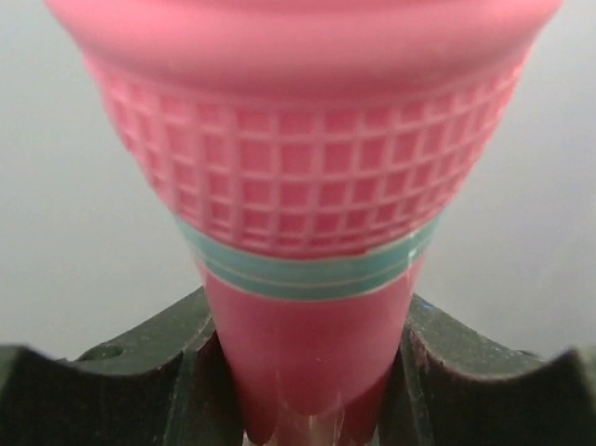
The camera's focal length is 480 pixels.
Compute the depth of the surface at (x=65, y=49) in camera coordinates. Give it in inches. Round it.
Approximately 15 in.
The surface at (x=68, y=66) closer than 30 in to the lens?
Yes.
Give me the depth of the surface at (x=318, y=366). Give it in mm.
Approximately 83 mm.
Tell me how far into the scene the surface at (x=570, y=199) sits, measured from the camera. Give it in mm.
Approximately 677 mm.
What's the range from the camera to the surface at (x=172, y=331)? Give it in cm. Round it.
Approximately 9 cm.
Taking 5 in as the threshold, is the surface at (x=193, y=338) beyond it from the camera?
No.
